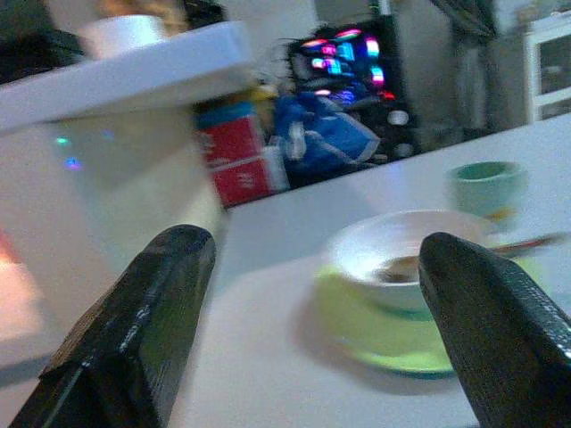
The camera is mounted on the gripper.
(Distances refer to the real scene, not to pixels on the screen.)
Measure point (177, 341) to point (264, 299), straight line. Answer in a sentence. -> From point (177, 341) to point (264, 299) it is 0.379 m.
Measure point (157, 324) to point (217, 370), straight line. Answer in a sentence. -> From point (157, 324) to point (217, 370) it is 0.319 m.
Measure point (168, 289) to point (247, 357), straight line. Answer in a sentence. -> From point (168, 289) to point (247, 357) it is 0.315 m.
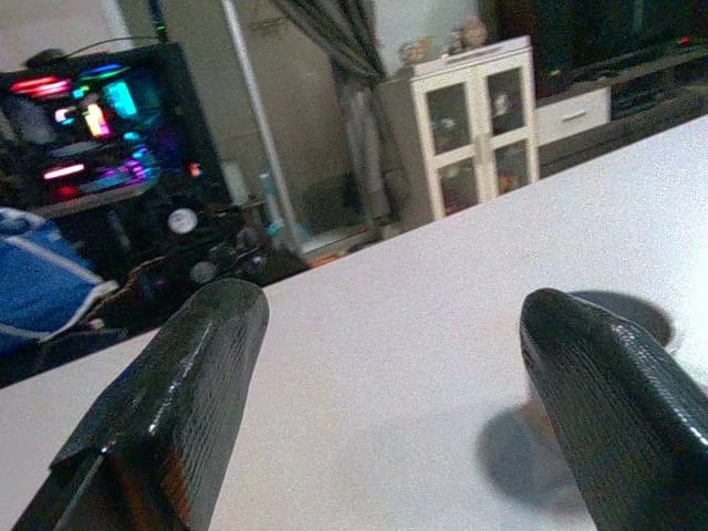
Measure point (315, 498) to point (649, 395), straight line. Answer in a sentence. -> From point (315, 498) to point (649, 395) it is 0.245 m.
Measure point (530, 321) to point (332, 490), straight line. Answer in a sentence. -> From point (530, 321) to point (332, 490) it is 0.217 m.
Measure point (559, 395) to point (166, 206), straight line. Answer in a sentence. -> From point (559, 395) to point (166, 206) it is 0.864 m.
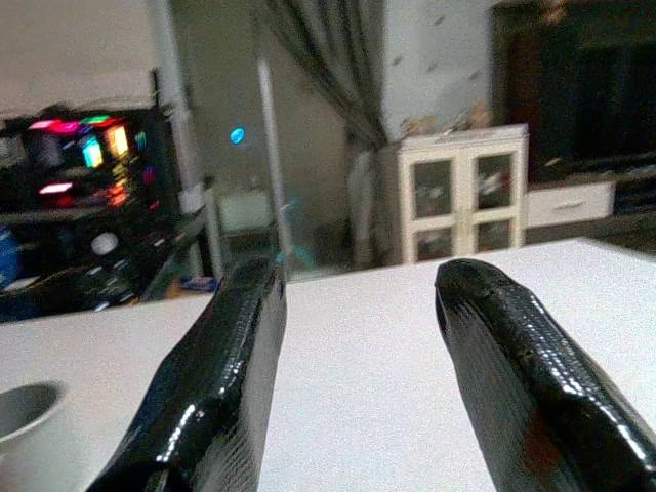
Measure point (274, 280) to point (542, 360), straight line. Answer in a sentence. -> From point (274, 280) to point (542, 360) it is 0.050 m.
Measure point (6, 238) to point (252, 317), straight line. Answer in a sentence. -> From point (6, 238) to point (252, 317) it is 1.096 m.
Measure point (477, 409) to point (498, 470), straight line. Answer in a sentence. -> From point (477, 409) to point (498, 470) it is 0.011 m.
